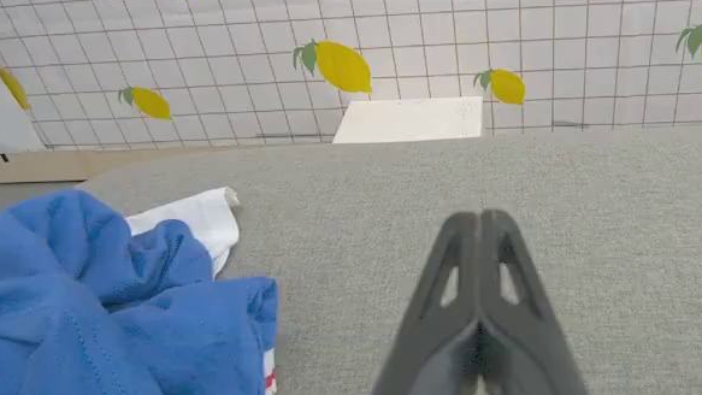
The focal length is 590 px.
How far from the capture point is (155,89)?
40.78 inches

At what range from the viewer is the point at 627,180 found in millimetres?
342

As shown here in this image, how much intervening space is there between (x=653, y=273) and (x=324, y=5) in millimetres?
715

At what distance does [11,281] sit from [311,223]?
16.5 centimetres

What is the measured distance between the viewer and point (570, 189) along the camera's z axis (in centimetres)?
34.5

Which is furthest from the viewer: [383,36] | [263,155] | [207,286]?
[383,36]

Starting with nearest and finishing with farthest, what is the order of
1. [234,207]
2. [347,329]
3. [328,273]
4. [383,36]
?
[347,329] → [328,273] → [234,207] → [383,36]

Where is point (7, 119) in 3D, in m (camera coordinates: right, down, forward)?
(-0.594, -0.139, 1.136)

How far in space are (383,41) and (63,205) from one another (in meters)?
0.675

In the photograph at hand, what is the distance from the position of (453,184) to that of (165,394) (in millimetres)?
211

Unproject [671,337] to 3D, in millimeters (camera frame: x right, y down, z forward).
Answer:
(142, 63, 241)

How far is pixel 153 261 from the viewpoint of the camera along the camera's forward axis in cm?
30.9

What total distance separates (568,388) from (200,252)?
0.939 ft

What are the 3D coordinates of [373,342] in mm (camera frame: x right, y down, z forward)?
(11, 68, 280)

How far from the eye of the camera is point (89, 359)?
0.215 meters

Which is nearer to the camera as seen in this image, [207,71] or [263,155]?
[263,155]

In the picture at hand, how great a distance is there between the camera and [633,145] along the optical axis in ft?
1.231

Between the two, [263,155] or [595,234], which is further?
[263,155]

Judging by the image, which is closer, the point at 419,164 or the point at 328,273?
the point at 328,273

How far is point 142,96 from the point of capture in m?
1.050

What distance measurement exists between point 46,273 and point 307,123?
798mm

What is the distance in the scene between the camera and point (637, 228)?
304 mm

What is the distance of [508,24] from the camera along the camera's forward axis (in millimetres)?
840
